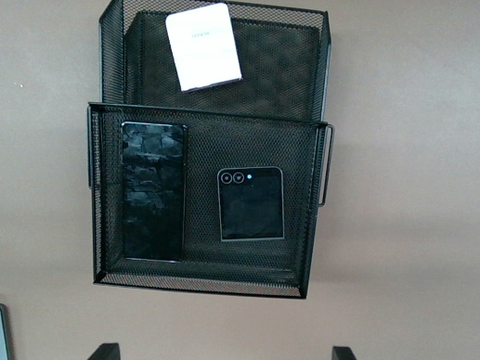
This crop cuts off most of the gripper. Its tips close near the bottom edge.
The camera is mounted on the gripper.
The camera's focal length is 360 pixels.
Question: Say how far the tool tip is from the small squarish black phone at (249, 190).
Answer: It's 13.2 in.

